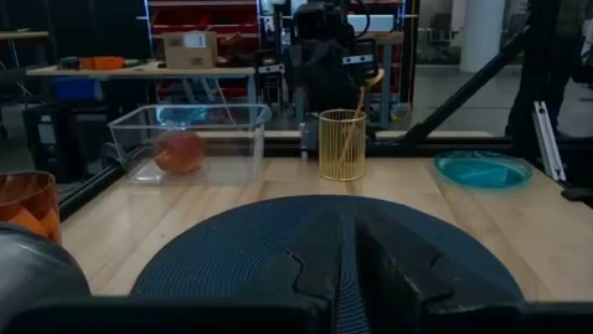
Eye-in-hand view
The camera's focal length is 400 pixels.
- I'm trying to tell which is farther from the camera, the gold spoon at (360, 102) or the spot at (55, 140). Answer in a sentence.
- Of the gold spoon at (360, 102) and the spot at (55, 140), the one sitting further away is the spot at (55, 140).
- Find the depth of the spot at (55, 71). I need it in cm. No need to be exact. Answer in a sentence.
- In this image, the depth of the spot at (55, 71) is roughly 290 centimetres.
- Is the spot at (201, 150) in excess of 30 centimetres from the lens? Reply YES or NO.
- YES
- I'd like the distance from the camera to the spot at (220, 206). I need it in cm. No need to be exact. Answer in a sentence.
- The camera is separated from the spot at (220, 206) by 58 centimetres.
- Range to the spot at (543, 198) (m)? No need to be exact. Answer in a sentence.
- The camera is separated from the spot at (543, 198) by 0.58 metres.
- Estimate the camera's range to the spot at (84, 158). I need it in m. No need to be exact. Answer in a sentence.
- Along the camera's viewing axis, the spot at (84, 158) is 2.94 metres out.
